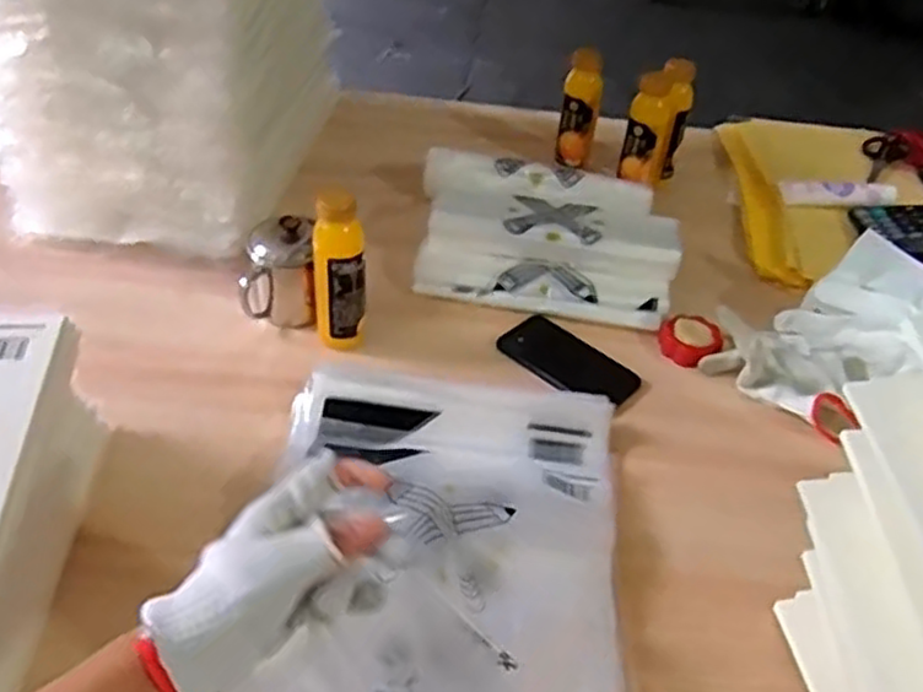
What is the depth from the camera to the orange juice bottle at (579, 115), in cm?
115.7
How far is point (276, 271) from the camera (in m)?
0.885
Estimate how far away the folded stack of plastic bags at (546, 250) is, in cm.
102.7
